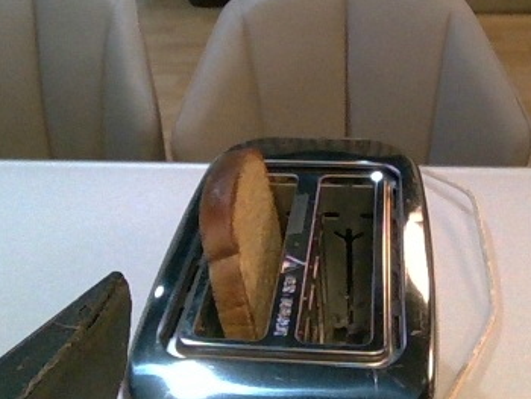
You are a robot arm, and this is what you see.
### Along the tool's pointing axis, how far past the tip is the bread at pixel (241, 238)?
0.18 m

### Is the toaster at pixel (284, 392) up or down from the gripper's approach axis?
Down

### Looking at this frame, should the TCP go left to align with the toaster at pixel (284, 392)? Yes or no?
Yes

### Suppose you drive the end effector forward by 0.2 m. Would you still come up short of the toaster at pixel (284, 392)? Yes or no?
No

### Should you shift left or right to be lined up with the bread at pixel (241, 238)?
Left

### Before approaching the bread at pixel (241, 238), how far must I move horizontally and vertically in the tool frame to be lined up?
Left: 0.05 m; down: 0.13 m

